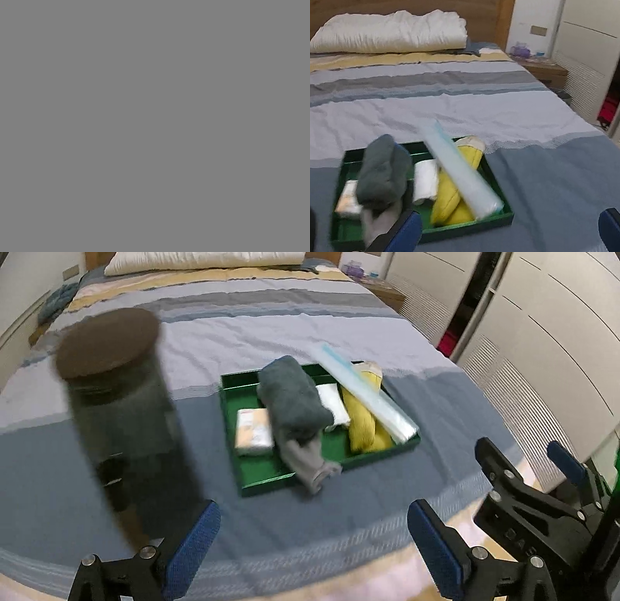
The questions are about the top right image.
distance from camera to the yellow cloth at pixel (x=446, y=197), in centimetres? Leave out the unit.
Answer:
34.7
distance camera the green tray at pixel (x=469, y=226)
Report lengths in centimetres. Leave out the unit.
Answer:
31.5
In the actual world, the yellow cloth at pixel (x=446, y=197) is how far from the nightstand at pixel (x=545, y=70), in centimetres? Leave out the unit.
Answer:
148.7
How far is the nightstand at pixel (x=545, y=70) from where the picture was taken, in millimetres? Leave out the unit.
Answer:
1575
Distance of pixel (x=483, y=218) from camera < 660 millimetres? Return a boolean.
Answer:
true
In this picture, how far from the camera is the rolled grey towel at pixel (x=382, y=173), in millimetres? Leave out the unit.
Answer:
329
